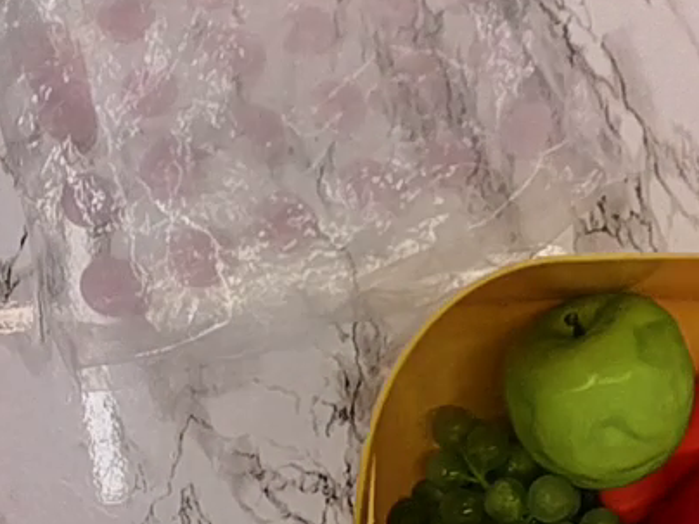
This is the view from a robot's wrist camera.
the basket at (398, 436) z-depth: 25 centimetres.
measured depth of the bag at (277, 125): 26 centimetres.
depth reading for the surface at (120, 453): 24 centimetres.
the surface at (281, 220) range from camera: 26 centimetres.
